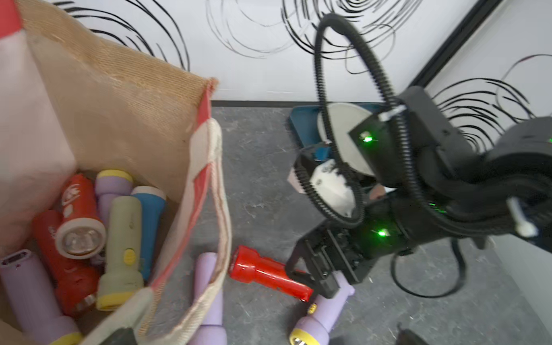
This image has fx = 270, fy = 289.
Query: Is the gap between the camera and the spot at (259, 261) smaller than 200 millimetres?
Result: no
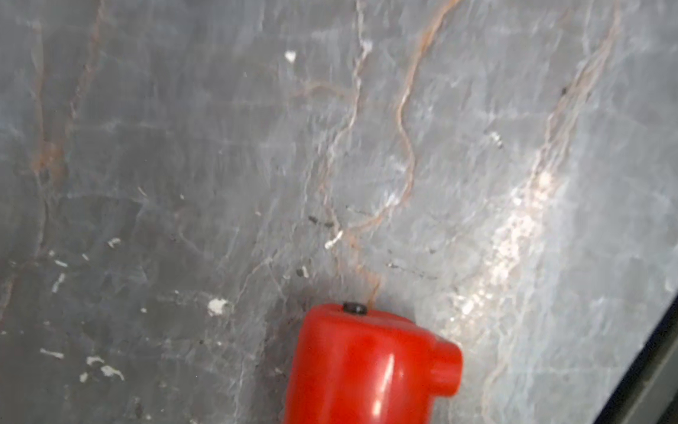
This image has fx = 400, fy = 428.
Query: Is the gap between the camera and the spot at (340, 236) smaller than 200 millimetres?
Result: yes
